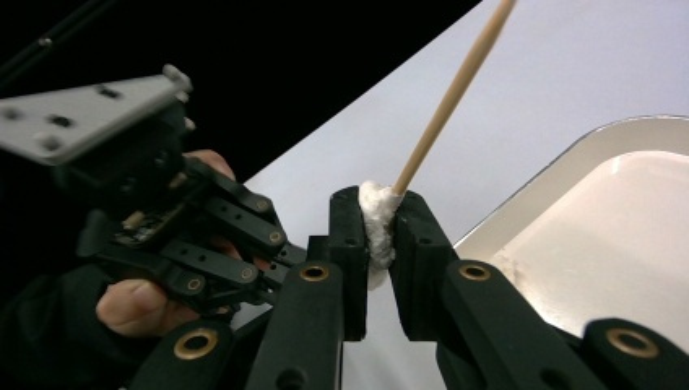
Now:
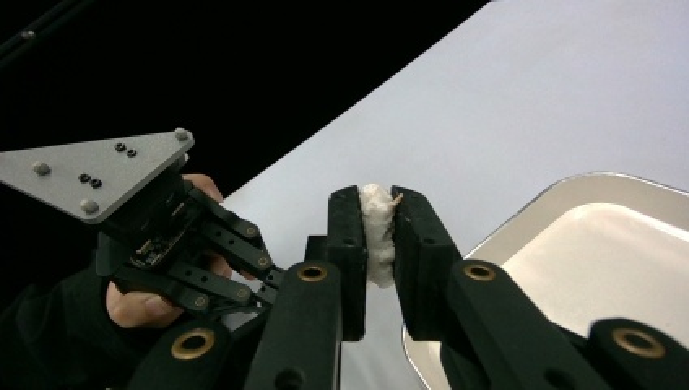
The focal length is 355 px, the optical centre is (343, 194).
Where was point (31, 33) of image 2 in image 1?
[48, 40]
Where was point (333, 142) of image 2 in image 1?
[347, 126]
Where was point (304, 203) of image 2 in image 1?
[320, 185]
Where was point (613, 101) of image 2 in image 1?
[646, 56]
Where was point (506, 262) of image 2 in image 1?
[539, 218]
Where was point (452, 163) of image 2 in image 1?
[473, 132]
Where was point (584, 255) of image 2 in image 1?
[626, 204]
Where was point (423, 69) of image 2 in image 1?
[437, 51]
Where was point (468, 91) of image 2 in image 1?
[486, 66]
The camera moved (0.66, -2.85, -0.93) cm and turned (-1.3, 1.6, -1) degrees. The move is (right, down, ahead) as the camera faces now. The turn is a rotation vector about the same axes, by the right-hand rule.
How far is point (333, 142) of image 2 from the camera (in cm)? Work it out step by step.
Same point in image 1: (347, 126)
Lens distortion: small
With the camera's turn undone = (347, 126) rotated by (1.3, -1.6, 1) degrees = (338, 118)
Parallax in y = 118 − 142 = -24 px
Pixels from centre = 118 − 194 = -76 px
Depth = (focal length × move down − pixels from centre × move ahead) ÷ parallax = (355 × (-2.85) − (-76) × (-0.93)) ÷ (-24) = (-1011.75 − 70.68) ÷ (-24) = -1082.43 ÷ (-24) = 45.1 cm
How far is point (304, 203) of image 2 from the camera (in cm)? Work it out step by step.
Same point in image 1: (320, 185)
Lens distortion: small
With the camera's turn undone = (320, 185) rotated by (1.3, -1.6, 1) degrees = (310, 176)
Parallax in y = 176 − 203 = -27 px
Pixels from centre = 176 − 194 = -18 px
Depth = (focal length × move down − pixels from centre × move ahead) ÷ parallax = (355 × (-2.85) − (-18) × (-0.93)) ÷ (-27) = (-1011.75 − 16.74) ÷ (-27) = -1028.49 ÷ (-27) = 38.1 cm
